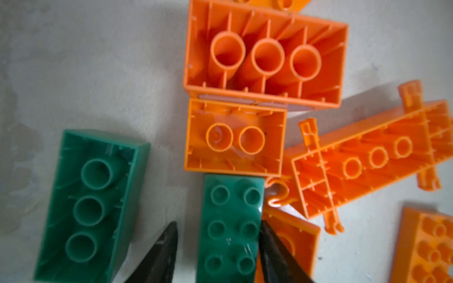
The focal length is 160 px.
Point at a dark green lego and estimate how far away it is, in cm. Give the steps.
Location: (231, 196)
Edge pixels: (200, 227), (259, 232)
Size in the image = sqrt((259 - 200)**2 + (232 - 227)**2) = 59 px
Physical size ~ 3.0 cm
Depth = focal length * physical size / size in the image = 160 * 3.0 / 59 = 8.1 cm
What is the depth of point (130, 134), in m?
0.092
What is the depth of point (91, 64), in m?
0.089
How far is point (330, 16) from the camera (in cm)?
10.2
